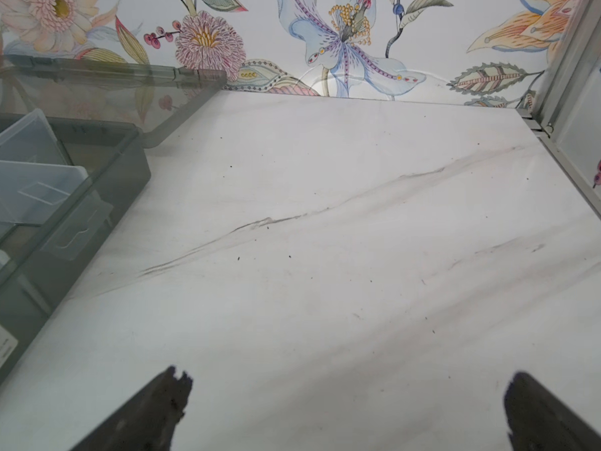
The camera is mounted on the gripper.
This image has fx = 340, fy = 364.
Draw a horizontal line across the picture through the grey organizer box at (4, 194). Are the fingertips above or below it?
below
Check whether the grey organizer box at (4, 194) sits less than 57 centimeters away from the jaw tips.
yes
